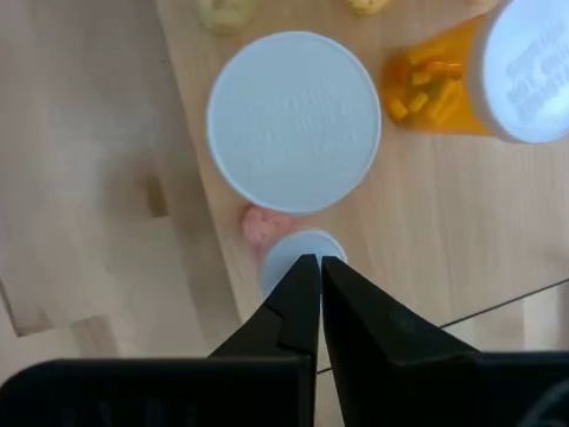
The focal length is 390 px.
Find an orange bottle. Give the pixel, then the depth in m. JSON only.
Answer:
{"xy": [494, 77], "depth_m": 0.104}

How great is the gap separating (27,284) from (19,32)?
118 millimetres

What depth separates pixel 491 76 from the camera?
10.4 centimetres

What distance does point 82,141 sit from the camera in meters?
0.18

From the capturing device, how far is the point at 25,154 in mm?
180

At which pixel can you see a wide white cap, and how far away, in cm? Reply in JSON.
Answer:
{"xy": [292, 121], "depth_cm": 9.2}

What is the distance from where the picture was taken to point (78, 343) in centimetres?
20.3

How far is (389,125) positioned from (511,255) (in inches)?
4.06

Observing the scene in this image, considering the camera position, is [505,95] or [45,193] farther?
[45,193]

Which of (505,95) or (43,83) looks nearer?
(505,95)

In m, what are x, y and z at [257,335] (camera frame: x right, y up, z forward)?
(-0.004, -0.020, 0.062)

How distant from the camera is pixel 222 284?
0.21 meters

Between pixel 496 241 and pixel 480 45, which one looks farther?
pixel 496 241

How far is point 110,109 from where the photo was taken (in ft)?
0.60

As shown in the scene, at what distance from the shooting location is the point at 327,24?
0.510 ft

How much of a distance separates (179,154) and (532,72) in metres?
0.15

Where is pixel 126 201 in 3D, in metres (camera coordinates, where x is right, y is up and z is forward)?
(-0.080, 0.006, 0.194)

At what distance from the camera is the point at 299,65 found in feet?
0.30

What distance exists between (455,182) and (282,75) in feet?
0.42
